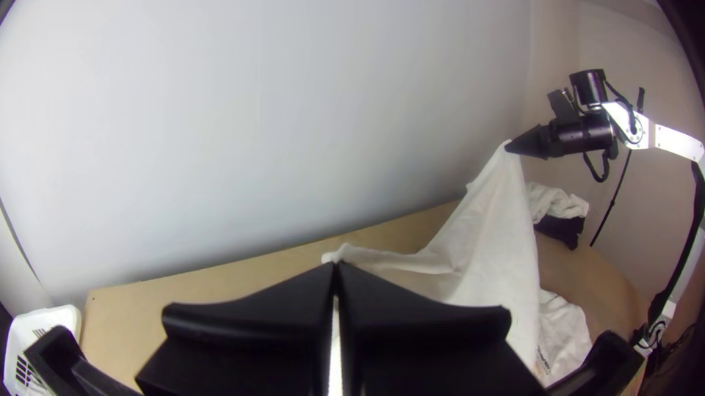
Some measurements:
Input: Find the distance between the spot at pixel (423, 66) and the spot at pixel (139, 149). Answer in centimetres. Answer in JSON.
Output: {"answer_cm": 64.9}
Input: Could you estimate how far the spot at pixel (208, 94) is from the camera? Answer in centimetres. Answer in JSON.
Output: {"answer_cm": 38.1}
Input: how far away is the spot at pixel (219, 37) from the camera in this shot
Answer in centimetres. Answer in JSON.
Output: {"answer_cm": 33.6}
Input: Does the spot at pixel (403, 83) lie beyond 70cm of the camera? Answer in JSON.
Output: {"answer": false}
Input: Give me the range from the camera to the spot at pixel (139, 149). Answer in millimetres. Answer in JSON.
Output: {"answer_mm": 366}
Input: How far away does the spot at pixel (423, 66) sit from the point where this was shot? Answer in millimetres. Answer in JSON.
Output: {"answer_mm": 527}
